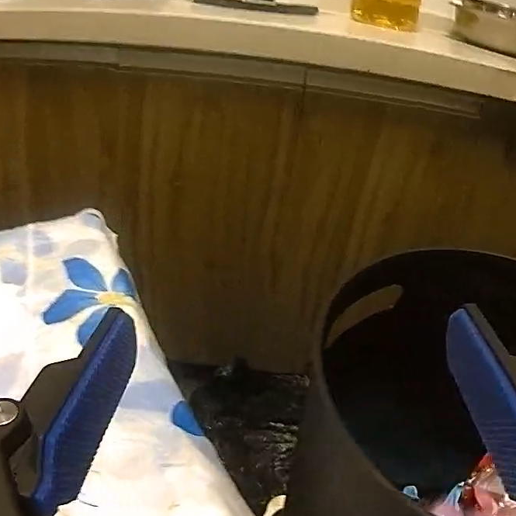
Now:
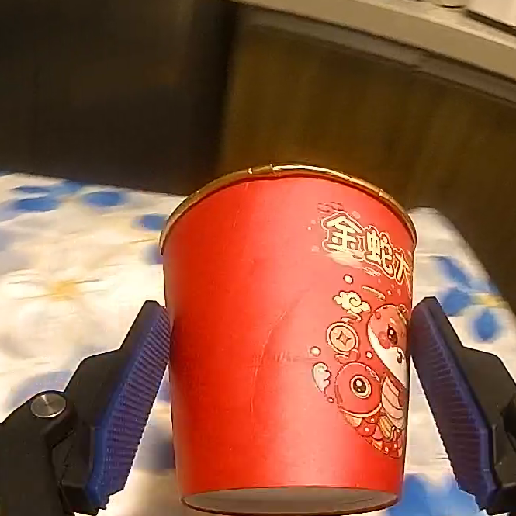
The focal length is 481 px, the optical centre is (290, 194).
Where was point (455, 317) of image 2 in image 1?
[60, 323]
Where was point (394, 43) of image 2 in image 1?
[90, 45]
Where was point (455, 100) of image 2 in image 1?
[160, 88]
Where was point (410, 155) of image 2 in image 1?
[132, 155]
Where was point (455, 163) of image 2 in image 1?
[177, 153]
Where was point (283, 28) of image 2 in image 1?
out of view
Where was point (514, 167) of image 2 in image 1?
[240, 143]
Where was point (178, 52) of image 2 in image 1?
out of view
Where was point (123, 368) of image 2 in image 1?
on the gripper
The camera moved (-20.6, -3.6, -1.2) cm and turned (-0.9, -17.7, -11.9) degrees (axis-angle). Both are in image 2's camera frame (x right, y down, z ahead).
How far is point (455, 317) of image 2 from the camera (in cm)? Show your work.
Same point in image 1: (60, 323)
Lens distortion: too large to triangulate
Depth ~ 35.2 cm
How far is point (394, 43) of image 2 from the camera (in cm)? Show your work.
Same point in image 1: (90, 45)
Lens distortion: too large to triangulate
Depth ~ 73.5 cm
